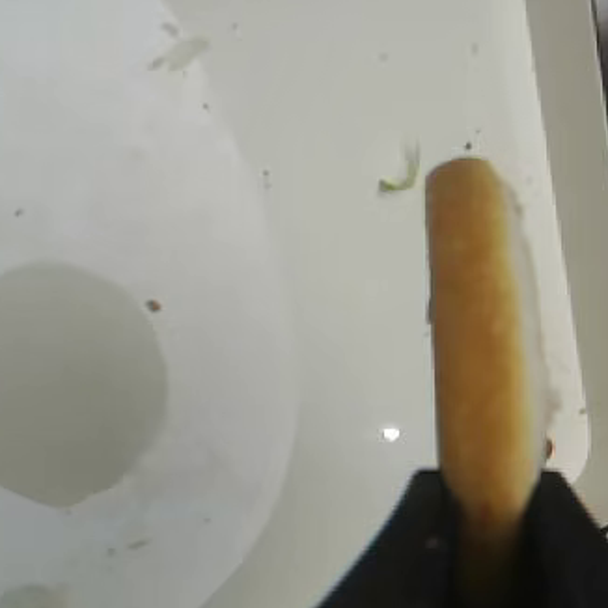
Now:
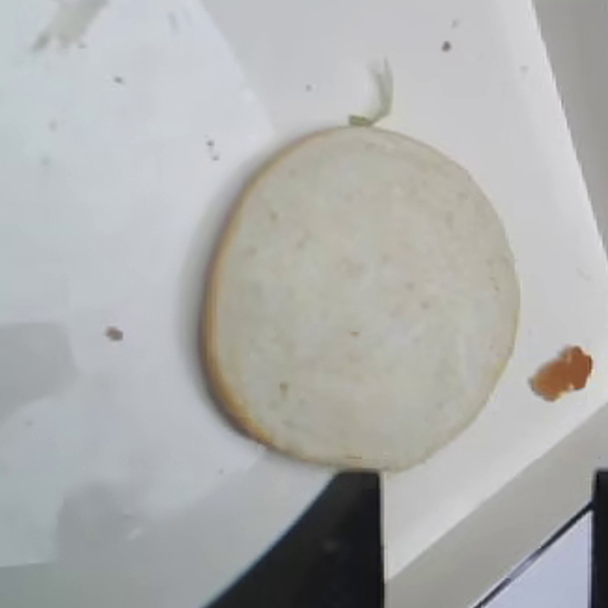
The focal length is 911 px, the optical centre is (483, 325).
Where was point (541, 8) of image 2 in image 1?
[550, 137]
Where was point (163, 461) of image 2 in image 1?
[165, 423]
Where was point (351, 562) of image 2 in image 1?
on the gripper
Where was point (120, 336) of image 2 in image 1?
[156, 305]
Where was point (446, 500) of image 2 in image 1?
hidden
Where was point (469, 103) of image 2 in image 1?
hidden
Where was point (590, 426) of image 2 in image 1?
hidden
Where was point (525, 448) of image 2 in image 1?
hidden
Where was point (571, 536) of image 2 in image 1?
out of view
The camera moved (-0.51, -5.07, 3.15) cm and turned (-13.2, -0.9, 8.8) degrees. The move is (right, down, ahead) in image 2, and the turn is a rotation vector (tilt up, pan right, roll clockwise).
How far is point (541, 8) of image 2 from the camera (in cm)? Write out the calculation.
Same point in image 1: (550, 137)
Lens distortion: small
Corrected for the turn = (550, 137) rotated by (13.2, 0.9, -8.8) degrees = (521, -107)
Disparity in y = -107 - 8 = -115 px
Pixels from centre = -107 - 325 = -432 px
Depth = (focal length * move down - pixels from centre * move ahead) / disparity = (911 * (-5.07) - (-432) * 3.15) / (-115) = (-4618.77 - (-1360.8)) / (-115) = -3257.97 / (-115) = 28.3 cm
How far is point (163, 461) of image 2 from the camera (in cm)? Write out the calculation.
Same point in image 1: (165, 423)
Lens distortion: small
Corrected for the turn = (165, 423) rotated by (13.2, 0.9, -8.8) degrees = (185, 259)
Disparity in y = 259 - 461 = -202 px
Pixels from centre = 259 - 325 = -66 px
Depth = (focal length * move down - pixels from centre * move ahead) / disparity = (911 * (-5.07) - (-66) * 3.15) / (-202) = (-4618.77 - (-207.9)) / (-202) = -4410.87 / (-202) = 21.8 cm
